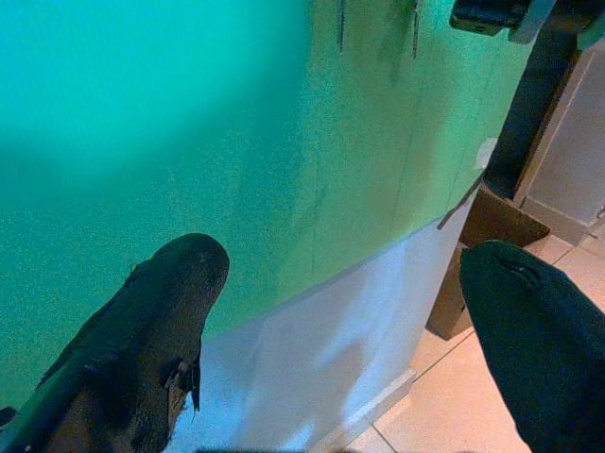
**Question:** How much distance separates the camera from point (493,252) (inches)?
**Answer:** 3.5 inches

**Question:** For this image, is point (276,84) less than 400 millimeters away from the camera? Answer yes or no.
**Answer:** yes

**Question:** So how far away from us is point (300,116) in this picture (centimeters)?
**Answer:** 26.8 centimeters

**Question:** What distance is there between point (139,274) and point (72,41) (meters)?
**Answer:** 0.140 meters

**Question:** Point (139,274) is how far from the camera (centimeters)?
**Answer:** 7.9 centimeters

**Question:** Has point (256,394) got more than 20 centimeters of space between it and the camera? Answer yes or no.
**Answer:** yes

